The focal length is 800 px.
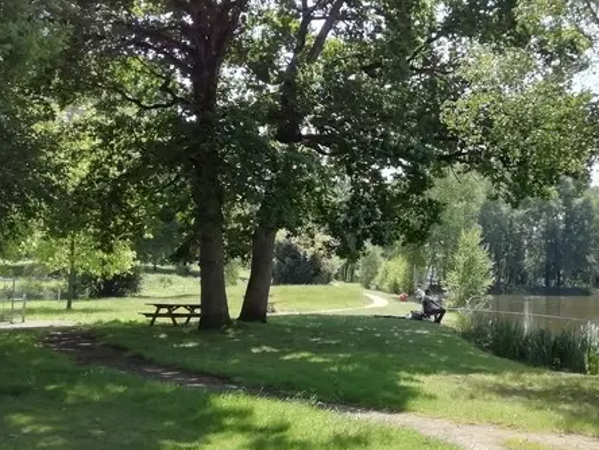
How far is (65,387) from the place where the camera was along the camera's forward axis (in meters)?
11.6

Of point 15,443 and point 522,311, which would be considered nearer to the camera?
point 15,443

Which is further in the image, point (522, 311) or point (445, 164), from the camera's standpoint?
point (522, 311)

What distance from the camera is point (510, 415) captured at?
424 inches

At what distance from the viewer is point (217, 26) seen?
754 inches

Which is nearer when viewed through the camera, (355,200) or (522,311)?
(355,200)

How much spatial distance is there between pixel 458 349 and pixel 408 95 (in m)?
6.34

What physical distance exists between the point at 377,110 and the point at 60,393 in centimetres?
1025

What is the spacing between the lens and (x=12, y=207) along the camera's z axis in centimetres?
1535

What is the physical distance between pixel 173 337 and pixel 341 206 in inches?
227

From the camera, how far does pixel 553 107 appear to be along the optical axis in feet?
44.2

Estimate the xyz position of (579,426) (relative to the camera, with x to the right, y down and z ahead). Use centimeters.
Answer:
(369, 266, 1030)

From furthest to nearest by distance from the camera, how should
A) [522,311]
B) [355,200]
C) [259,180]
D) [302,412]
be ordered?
[522,311], [355,200], [259,180], [302,412]

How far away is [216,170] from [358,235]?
16.6 feet

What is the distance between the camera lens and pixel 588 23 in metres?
14.0

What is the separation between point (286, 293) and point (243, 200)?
2778 centimetres

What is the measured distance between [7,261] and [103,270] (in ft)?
14.2

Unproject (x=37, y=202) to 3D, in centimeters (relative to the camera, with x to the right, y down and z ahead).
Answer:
(-503, -45, 1617)

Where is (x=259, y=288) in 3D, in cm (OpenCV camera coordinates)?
(-109, 177, 2269)

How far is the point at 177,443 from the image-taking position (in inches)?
329

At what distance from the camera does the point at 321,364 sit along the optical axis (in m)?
14.7

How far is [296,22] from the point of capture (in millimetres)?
22508

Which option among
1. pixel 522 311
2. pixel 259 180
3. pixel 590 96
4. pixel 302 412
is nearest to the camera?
pixel 302 412
